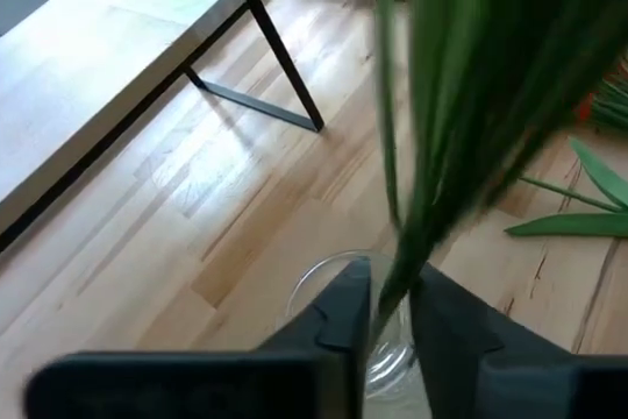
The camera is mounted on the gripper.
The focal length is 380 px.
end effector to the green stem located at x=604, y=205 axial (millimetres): 139
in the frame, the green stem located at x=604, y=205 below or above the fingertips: above
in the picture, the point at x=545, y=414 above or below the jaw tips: below
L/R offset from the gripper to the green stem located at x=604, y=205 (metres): right 0.152
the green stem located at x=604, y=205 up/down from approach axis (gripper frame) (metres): down 0.025
